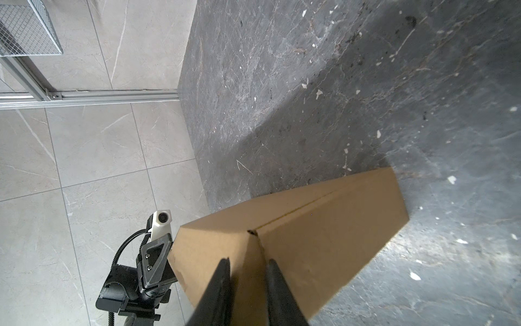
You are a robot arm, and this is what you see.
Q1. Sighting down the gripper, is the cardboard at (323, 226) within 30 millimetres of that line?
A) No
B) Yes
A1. A) No

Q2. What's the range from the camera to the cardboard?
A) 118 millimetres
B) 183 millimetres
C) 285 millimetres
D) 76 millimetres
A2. A) 118 millimetres

